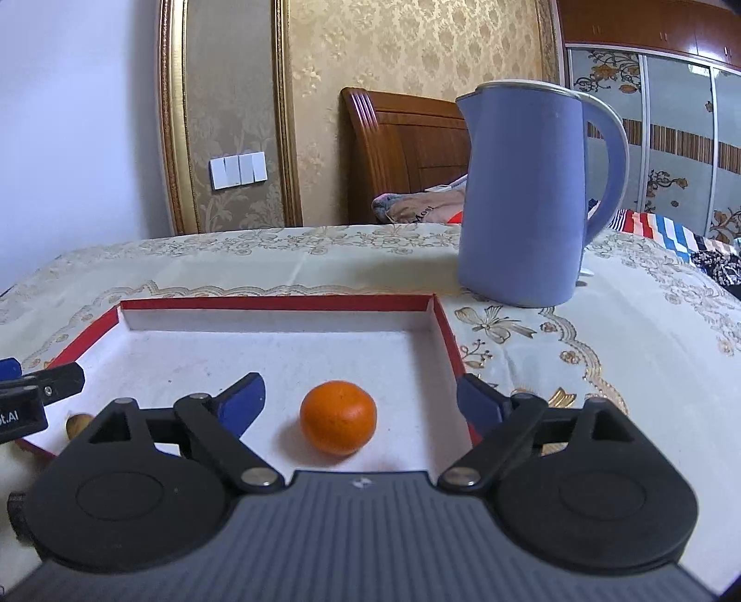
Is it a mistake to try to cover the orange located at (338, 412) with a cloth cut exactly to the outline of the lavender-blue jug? no
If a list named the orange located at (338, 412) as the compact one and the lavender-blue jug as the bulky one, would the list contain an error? no
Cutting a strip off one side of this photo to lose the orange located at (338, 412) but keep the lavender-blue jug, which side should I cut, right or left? left
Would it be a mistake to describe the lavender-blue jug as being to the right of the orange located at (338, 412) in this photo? no
